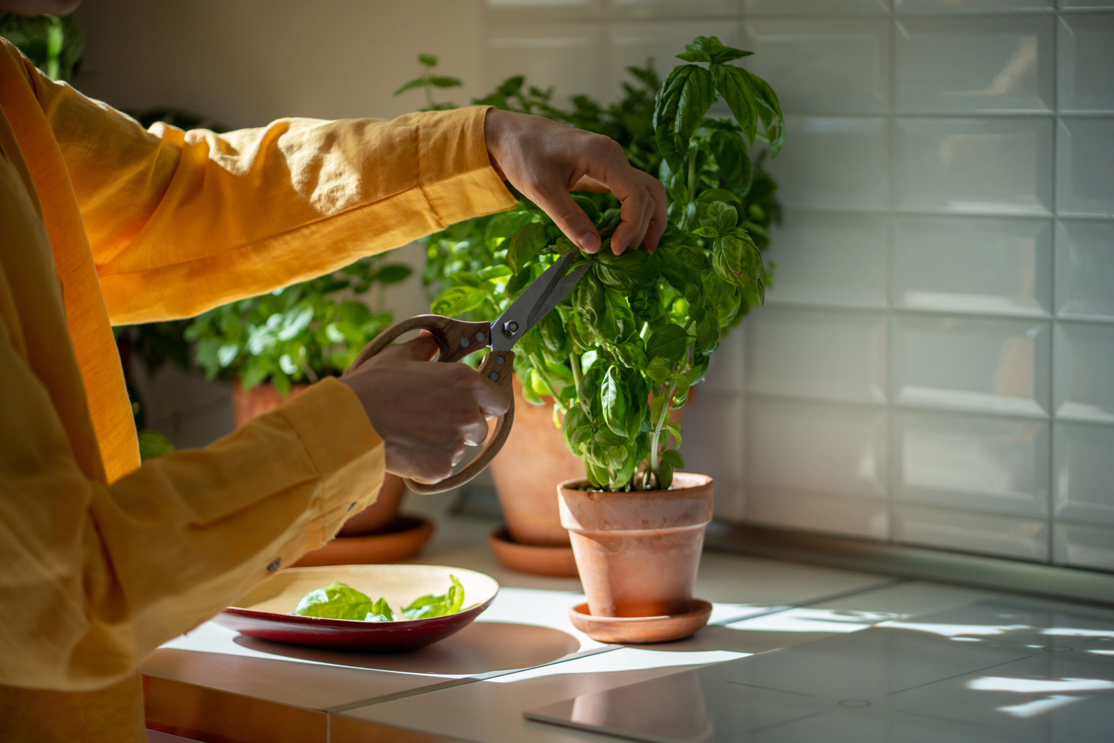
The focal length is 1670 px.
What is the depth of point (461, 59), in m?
1.82
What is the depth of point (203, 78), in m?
2.02
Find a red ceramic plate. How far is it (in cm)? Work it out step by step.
Location: (350, 632)
Edge pixels: (216, 616), (492, 598)
Size in pixels = √((492 - 216)² + (616 - 598)²) = 277 px
Physical size ≈ 22.3 cm
Distance from the camera = focal length × physical size / size in pixels = 1670 × 22.3 / 277 = 134.4 cm
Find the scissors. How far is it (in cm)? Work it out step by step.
Location: (499, 354)
Edge pixels: (406, 481), (571, 252)
Size in pixels = √((571 - 406)² + (481 - 252)²) = 282 px
Physical size ≈ 19.8 cm
Distance from the camera = focal length × physical size / size in pixels = 1670 × 19.8 / 282 = 117.3 cm
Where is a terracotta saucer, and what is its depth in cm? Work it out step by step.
Location: (641, 625)
Edge pixels: (574, 626), (706, 623)
Size in pixels = √((706 - 574)² + (626 - 623)²) = 132 px
Physical size ≈ 10.6 cm
Distance from the camera = focal length × physical size / size in pixels = 1670 × 10.6 / 132 = 134.1 cm
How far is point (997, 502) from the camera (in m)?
1.50
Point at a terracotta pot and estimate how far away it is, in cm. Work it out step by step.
Location: (536, 473)
Edge pixels: (520, 542), (551, 398)
Size in pixels = √((551 - 520)² + (542 - 398)²) = 147 px
Physical size ≈ 14.0 cm
Distance from the camera = focal length × physical size / size in pixels = 1670 × 14.0 / 147 = 159.0 cm
